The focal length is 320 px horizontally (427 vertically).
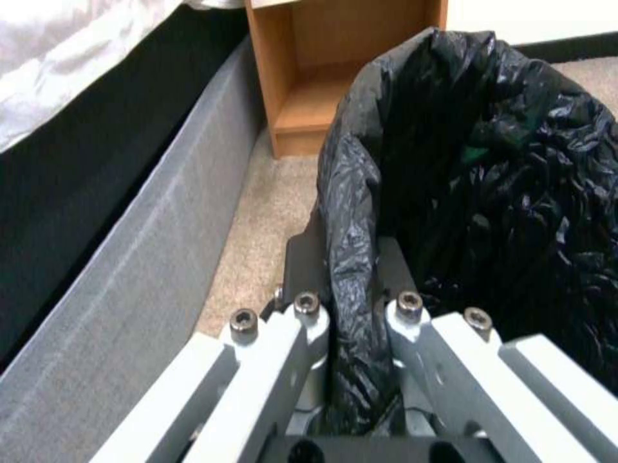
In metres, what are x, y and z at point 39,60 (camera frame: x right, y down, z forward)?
(-0.251, -0.118, 0.292)

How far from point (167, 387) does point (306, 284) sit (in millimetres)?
49

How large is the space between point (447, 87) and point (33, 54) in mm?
352

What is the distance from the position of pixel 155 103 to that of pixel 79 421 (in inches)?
14.14

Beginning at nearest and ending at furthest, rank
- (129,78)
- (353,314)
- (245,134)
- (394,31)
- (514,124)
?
1. (353,314)
2. (514,124)
3. (129,78)
4. (245,134)
5. (394,31)

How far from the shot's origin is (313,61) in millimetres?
993

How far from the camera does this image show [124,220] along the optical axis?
436mm

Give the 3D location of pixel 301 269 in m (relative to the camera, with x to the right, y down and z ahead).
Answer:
(-0.002, 0.011, 0.112)

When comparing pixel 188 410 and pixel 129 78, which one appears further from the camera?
pixel 129 78

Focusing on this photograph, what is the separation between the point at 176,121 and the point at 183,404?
0.58 meters

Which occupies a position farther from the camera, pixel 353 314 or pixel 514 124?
pixel 514 124

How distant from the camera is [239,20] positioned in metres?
0.84

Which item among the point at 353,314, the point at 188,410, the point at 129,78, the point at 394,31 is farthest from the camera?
the point at 394,31

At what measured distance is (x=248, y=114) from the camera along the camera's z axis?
82.5cm

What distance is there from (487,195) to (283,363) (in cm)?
17.3

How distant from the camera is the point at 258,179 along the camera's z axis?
2.575 ft

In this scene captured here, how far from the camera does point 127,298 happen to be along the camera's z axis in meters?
0.40

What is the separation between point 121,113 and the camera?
44.5cm

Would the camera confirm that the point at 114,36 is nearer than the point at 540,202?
No

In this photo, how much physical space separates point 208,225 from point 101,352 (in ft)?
0.84

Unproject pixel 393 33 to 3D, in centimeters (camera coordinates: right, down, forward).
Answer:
(24.6, -42.7, 90.9)

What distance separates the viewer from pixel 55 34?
0.30m

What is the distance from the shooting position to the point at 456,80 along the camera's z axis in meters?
0.16
